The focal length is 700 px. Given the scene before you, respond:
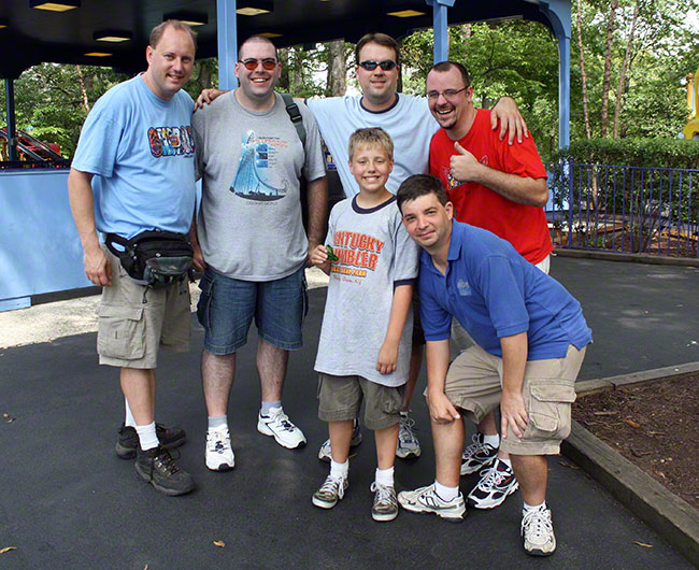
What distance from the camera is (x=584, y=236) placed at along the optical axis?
1111 centimetres

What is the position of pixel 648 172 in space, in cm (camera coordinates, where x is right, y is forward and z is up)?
(456, 1066, 171)

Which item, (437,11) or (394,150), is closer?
(394,150)

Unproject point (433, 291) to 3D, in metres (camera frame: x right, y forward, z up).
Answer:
(0.34, 2.83, -0.03)

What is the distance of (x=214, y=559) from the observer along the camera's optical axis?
2.66m

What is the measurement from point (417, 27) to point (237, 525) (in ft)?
43.2

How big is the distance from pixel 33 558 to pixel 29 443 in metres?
1.21

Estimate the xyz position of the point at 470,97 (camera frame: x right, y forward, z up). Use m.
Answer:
(0.52, 2.99, 0.80)

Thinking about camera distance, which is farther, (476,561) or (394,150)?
(394,150)

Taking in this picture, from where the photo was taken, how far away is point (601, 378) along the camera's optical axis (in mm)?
4684

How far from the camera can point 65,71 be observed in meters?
25.3

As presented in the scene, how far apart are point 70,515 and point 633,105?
2331cm

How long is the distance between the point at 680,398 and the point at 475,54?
16.3 m

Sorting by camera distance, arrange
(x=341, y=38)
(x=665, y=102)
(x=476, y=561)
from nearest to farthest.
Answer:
1. (x=476, y=561)
2. (x=341, y=38)
3. (x=665, y=102)

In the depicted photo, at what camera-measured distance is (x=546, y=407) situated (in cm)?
261

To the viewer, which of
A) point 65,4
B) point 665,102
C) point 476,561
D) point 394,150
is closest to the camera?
point 476,561

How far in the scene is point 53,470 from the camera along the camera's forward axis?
3428 mm

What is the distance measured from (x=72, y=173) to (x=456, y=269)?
1.68 meters

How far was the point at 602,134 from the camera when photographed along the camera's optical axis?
18.3 meters

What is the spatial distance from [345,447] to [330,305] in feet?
2.10

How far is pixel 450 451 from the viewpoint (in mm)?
2854

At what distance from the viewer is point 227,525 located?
2906 millimetres

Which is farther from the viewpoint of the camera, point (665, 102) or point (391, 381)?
point (665, 102)
